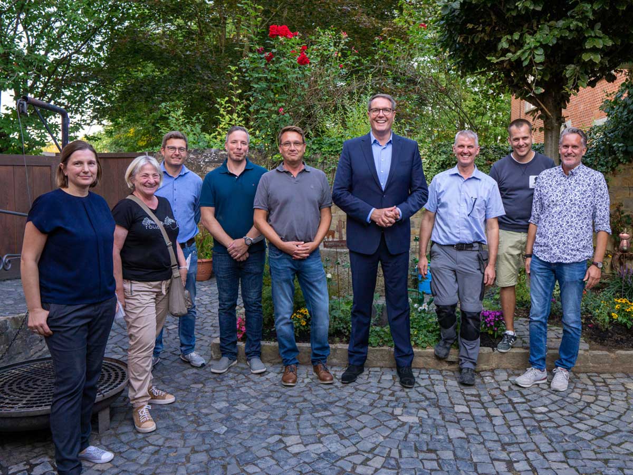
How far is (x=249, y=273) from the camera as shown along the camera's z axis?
438cm

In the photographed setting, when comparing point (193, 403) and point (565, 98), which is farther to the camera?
point (565, 98)

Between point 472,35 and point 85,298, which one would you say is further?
point 472,35

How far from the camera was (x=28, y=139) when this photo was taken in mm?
11125

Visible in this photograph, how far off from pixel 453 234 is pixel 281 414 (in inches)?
79.9

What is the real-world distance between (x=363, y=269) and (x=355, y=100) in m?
5.71

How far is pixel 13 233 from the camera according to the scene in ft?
27.3

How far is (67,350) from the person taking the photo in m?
2.79

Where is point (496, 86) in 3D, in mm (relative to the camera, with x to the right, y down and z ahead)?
(2319, -1951, 6426)

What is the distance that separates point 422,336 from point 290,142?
217cm

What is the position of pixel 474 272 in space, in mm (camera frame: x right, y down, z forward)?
(1334, 296, 4203)

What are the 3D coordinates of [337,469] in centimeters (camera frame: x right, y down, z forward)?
(13, 137, 294)

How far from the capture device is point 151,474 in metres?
2.92

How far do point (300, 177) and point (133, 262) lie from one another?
60.2 inches

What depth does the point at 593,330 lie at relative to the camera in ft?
15.9

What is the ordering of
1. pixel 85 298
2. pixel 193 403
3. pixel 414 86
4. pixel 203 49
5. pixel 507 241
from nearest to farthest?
pixel 85 298 < pixel 193 403 < pixel 507 241 < pixel 414 86 < pixel 203 49

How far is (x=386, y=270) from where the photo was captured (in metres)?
4.21

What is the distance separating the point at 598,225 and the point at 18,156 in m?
8.48

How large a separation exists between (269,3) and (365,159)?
1149cm

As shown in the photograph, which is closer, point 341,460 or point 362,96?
point 341,460

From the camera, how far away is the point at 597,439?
10.8 ft

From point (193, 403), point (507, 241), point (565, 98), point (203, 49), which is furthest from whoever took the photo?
point (203, 49)

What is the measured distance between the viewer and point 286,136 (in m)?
4.16
